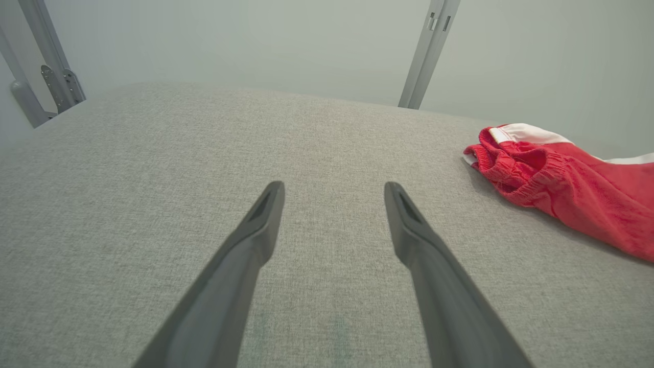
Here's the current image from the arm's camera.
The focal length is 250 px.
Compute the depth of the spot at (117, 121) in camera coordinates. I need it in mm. Approximately 283 millimeters.
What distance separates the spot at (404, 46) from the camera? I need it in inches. Approximately 26 inches.
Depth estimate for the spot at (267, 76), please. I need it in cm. Approximately 69 centimeters.
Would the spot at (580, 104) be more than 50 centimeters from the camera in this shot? Yes.
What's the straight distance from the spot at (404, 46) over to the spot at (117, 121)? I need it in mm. Approximately 642 millimeters.
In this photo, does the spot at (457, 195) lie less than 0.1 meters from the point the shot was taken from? No.
